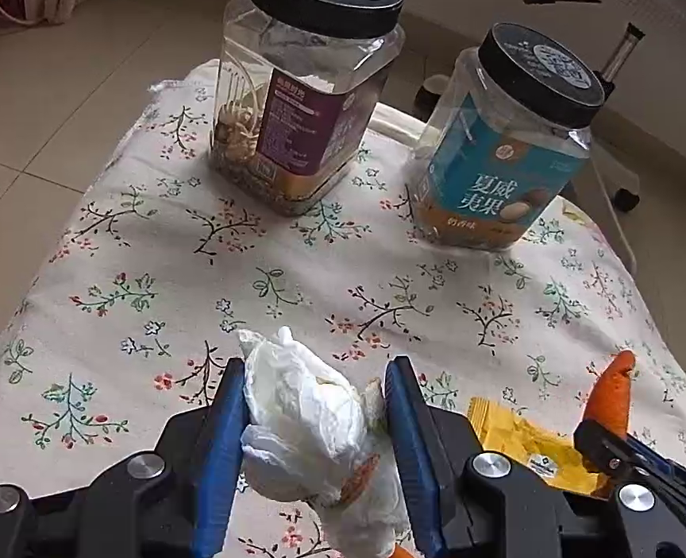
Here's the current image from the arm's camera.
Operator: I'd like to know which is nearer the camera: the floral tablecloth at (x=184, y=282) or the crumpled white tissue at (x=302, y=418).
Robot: The crumpled white tissue is nearer the lens.
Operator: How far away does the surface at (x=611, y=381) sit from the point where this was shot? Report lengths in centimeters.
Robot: Its depth is about 24 cm.
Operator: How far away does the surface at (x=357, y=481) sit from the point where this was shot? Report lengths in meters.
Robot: It's about 0.10 m away.
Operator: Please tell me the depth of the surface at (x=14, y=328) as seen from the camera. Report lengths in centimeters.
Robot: I'd estimate 24 cm.
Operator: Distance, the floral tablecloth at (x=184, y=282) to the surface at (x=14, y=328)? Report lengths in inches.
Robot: My estimate is 4 in.
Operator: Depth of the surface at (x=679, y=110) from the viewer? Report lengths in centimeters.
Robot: Depth: 108 cm.
